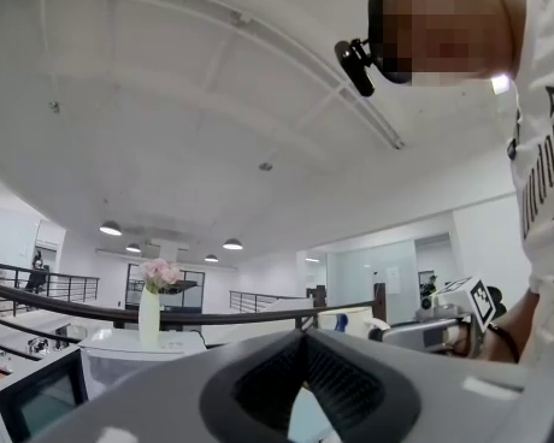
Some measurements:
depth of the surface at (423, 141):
2.28 m
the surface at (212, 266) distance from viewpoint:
7.08 m
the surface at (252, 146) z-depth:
3.25 m
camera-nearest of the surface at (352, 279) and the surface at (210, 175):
The surface at (210, 175)
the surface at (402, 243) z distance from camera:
3.92 m
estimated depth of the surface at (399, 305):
3.57 m
